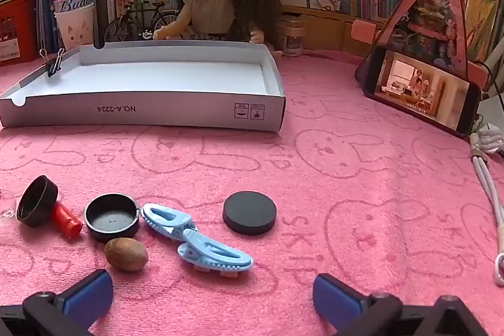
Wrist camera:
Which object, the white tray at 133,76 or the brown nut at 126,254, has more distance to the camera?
the white tray

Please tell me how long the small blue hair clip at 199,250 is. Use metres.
approx. 0.033 metres

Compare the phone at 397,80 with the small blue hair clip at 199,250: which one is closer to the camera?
the small blue hair clip

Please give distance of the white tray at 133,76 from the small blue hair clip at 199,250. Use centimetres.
approx. 32.2 centimetres

